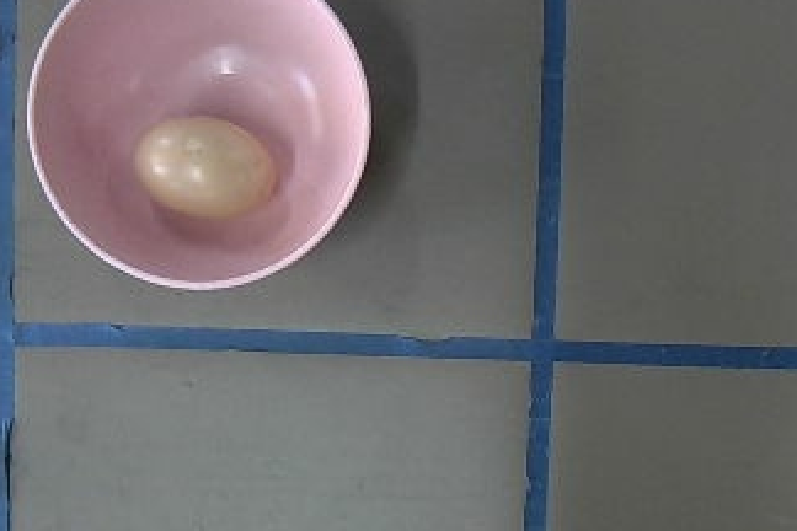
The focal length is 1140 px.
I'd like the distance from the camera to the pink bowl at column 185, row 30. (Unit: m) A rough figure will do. 0.48 m
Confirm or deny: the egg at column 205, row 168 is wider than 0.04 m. yes
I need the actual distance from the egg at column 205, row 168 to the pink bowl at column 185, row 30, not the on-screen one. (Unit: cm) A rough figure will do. 6 cm
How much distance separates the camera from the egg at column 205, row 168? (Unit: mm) 477 mm
